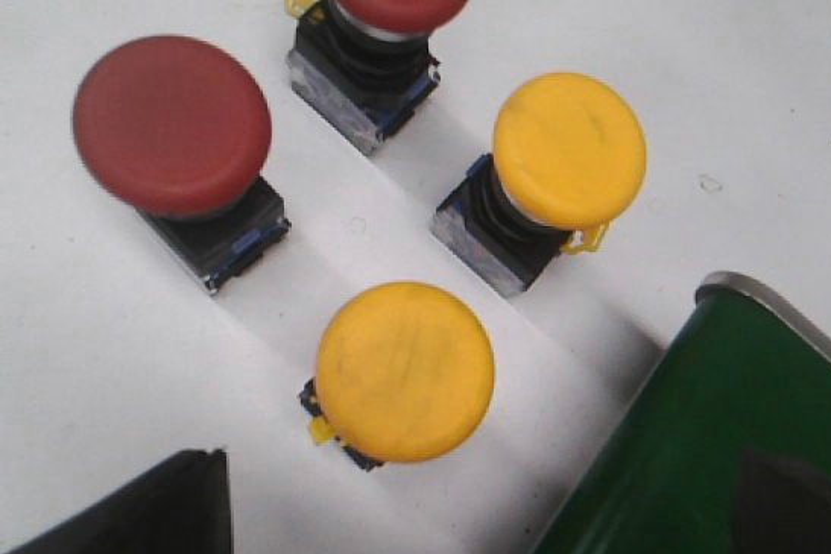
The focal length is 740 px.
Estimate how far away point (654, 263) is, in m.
0.260
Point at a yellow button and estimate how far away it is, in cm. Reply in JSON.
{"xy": [403, 383], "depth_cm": 15.6}
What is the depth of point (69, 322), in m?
0.210
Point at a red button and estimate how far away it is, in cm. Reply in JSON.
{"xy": [170, 113], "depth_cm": 15.4}
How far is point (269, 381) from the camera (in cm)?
22.1
